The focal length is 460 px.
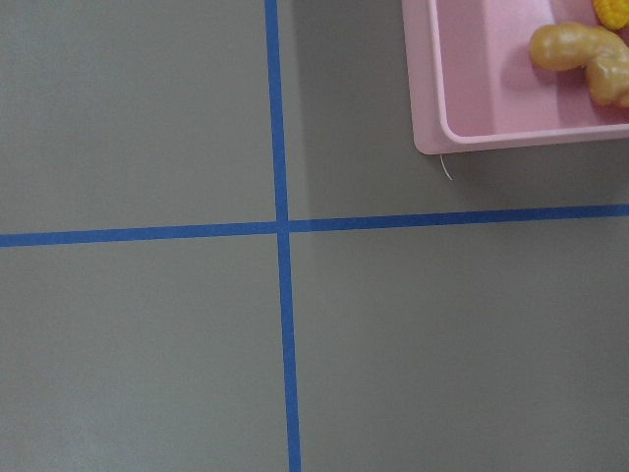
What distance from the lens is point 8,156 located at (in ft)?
1.208

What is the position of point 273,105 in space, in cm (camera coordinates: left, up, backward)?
(3.4, 10.8, -37.3)

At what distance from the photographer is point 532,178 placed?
380 mm

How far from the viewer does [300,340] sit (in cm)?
37.9

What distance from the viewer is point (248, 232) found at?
14.77 inches

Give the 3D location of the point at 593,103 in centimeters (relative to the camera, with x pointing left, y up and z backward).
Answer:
(-22.6, 11.0, -37.0)

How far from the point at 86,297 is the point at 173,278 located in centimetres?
7.2

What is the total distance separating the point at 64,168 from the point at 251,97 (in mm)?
162

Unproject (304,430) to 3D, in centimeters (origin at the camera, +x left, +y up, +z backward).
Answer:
(0.9, -15.9, -38.0)

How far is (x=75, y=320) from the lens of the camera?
0.373 metres

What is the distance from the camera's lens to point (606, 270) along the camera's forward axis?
1.257 ft

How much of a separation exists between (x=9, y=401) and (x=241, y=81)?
0.324 meters

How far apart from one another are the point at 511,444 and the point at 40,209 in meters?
0.436

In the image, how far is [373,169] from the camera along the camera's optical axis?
37.6cm

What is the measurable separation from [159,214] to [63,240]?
8.1 cm

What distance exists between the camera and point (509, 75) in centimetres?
36.8

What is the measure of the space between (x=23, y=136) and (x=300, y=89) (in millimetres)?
227

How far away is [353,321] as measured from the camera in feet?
1.244
